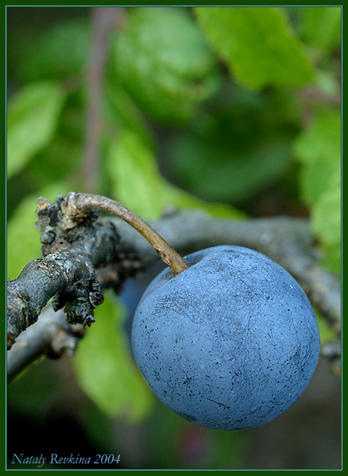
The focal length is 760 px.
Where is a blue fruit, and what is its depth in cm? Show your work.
Location: (226, 338)
Edge pixels: (137, 309), (315, 368)
Apparent span = √((315 − 137)² + (368 − 309)²) = 188 px
Physical span ≈ 2.1 cm
Distance from the camera = focal length × physical span ÷ apparent span = 760 × 2.1 ÷ 188 = 8.5 cm
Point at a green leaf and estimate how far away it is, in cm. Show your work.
Location: (322, 181)
Edge pixels: (319, 111), (332, 270)
Apparent span = √((332 − 319)² + (270 − 111)²) = 160 px
Physical span ≈ 2.7 cm
Distance from the camera = focal length × physical span ÷ apparent span = 760 × 2.7 ÷ 160 = 12.8 cm
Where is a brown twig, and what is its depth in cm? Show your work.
Location: (96, 90)
Edge pixels: (88, 190), (104, 6)
Apparent span = √((104 − 88)² + (190 − 6)²) = 185 px
Physical span ≈ 3.3 cm
Distance from the camera = focal length × physical span ÷ apparent span = 760 × 3.3 ÷ 185 = 13.6 cm
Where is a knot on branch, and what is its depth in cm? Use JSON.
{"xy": [61, 222], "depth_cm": 9.2}
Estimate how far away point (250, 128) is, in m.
0.156
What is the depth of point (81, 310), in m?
0.085
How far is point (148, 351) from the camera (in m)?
0.085
